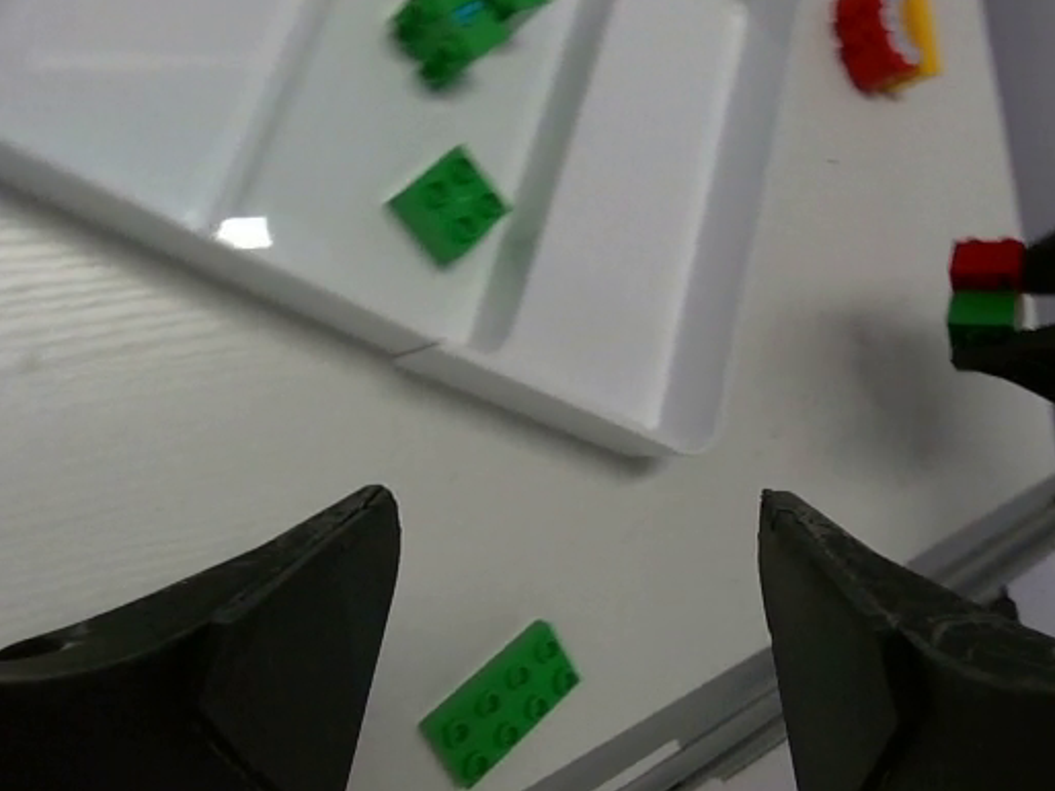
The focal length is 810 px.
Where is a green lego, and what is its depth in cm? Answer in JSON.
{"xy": [485, 718], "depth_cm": 31.3}
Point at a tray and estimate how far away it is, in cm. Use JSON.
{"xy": [193, 81], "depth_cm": 26.8}
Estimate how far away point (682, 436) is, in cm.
36.0
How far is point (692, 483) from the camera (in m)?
0.399
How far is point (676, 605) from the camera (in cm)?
38.8
